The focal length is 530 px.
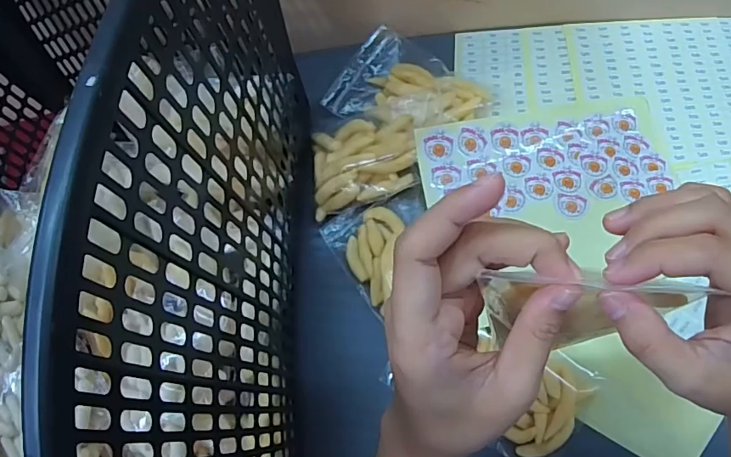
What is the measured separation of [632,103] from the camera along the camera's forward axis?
41.7 cm

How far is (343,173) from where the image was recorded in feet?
1.465

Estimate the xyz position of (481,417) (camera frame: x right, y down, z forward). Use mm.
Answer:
(40, 74, 191)

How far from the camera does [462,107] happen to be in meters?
0.442

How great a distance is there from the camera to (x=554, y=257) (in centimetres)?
17.0

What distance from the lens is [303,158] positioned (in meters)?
0.480

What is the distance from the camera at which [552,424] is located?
0.346 meters

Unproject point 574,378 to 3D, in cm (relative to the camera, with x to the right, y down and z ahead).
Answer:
(14.5, 11.3, 35.0)

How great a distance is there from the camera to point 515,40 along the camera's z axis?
472mm

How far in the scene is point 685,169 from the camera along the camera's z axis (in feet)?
1.254

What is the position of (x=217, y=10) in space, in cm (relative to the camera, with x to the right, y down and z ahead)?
(-8.8, -11.2, 26.3)

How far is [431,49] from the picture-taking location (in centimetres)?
48.6
